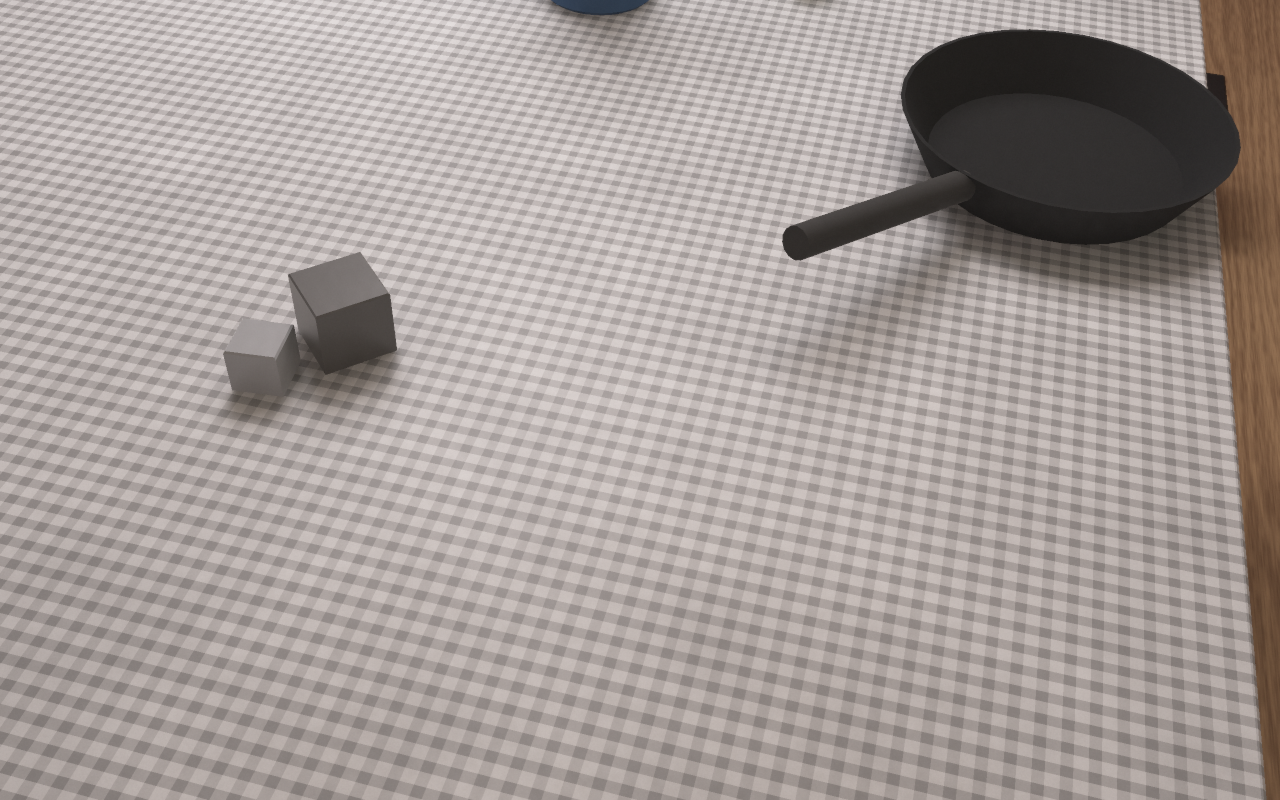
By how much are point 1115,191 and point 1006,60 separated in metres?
0.154

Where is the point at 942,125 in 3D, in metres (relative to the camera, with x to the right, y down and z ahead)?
(0.231, -0.210, 1.026)

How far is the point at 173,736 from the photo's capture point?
0.634 metres

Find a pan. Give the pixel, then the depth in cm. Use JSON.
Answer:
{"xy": [1047, 142], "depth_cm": 101.4}

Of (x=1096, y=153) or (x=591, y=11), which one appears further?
(x=591, y=11)

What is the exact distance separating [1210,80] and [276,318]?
166.3cm

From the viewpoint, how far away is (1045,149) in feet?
3.305

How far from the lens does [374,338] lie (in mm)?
814

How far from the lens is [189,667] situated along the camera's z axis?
0.662m

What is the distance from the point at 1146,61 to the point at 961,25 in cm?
17.3

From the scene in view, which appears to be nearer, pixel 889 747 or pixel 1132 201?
pixel 889 747

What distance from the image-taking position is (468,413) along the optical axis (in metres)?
0.794

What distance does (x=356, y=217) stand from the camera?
3.039 feet

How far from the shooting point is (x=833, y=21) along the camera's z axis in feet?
3.753

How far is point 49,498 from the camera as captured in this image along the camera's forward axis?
2.416 feet

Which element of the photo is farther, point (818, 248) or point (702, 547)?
point (818, 248)

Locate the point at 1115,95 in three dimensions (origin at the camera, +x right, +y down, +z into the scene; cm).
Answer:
(37.0, -23.7, 104.6)

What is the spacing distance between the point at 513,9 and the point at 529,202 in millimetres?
276
